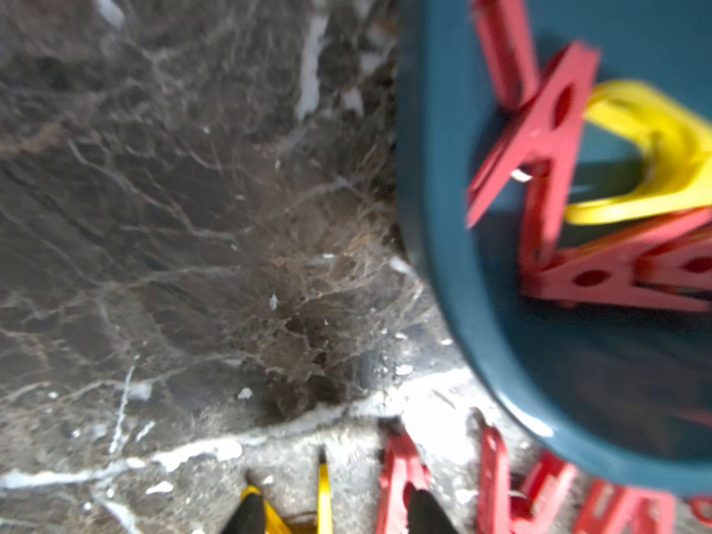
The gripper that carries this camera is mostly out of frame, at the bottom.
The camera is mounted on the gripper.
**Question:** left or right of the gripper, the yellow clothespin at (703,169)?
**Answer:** right

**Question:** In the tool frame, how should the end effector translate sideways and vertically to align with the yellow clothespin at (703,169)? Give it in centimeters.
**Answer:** right: 10cm / up: 8cm

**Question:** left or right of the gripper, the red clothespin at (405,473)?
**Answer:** right

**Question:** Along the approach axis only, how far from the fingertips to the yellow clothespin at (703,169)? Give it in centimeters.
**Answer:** 4cm

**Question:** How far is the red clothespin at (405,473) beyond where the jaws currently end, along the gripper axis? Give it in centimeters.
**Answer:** 2cm

